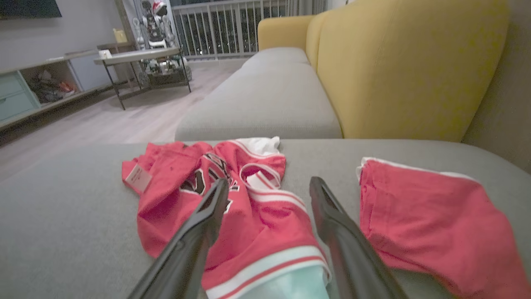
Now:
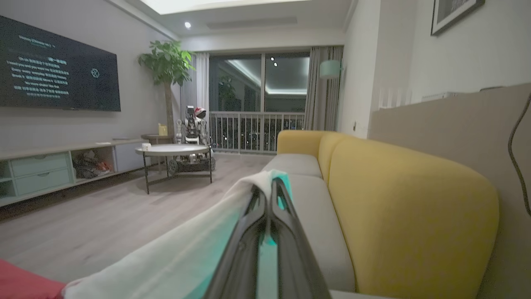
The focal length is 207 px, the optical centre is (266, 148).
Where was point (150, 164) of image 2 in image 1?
[118, 81]
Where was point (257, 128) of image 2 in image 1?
[233, 23]
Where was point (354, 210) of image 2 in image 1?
[342, 73]
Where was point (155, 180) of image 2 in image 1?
[128, 94]
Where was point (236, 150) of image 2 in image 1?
[213, 55]
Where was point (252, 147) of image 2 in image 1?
[230, 49]
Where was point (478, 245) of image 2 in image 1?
[478, 72]
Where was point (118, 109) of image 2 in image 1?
[58, 14]
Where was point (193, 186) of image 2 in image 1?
[172, 95]
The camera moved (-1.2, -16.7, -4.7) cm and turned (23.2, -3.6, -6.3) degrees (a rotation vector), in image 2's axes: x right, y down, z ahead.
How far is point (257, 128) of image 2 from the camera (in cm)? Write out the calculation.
In image 1: (233, 23)
Lens distortion: small
Without the rotation = (233, 23) rotated by (-23.2, 3.6, 6.3) degrees = (258, 118)
Parallax in y = 118 - 128 = -10 px
Pixels from centre = 118 - 148 = -30 px
Depth = (focal length × move down - pixels from centre × move ahead) / parallax = (207 × (-16.7) - (-30) × (-4.7)) / (-10) = (-3456.9 - 141) / (-10) = -3597.9 / (-10) = 359.8 cm
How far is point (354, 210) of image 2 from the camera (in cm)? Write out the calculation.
In image 1: (342, 73)
Lens distortion: small
Without the rotation = (342, 73) rotated by (-23.2, 3.6, 6.3) degrees = (356, 168)
Parallax in y = 168 - 210 = -42 px
Pixels from centre = 168 - 148 = 20 px
Depth = (focal length × move down - pixels from centre × move ahead) / parallax = (207 × (-16.7) - 20 × (-4.7)) / (-42) = (-3456.9 - (-94)) / (-42) = -3362.9 / (-42) = 80.1 cm
